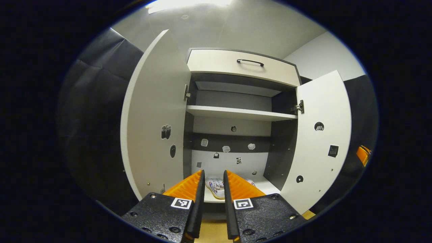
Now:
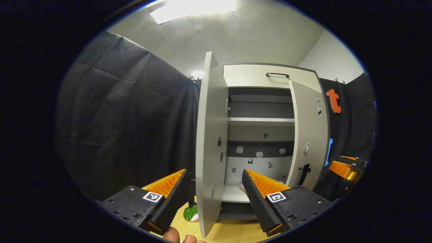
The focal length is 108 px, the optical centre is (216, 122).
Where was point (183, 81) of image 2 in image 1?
hidden
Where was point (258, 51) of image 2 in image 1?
[239, 43]
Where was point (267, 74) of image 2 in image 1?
[238, 60]
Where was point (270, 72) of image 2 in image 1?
[241, 58]
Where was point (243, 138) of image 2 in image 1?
[208, 130]
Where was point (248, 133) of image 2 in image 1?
[214, 125]
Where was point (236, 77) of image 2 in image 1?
[202, 62]
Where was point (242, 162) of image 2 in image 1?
[208, 157]
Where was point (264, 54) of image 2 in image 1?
[245, 47]
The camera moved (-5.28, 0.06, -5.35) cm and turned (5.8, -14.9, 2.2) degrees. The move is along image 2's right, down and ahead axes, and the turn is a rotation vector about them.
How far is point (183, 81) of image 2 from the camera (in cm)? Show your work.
In image 1: hidden, so can't triangulate
Depth ≈ 83.0 cm
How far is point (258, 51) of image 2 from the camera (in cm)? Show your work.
In image 1: (239, 43)
Lens distortion: too large to triangulate
Depth ≈ 148.1 cm
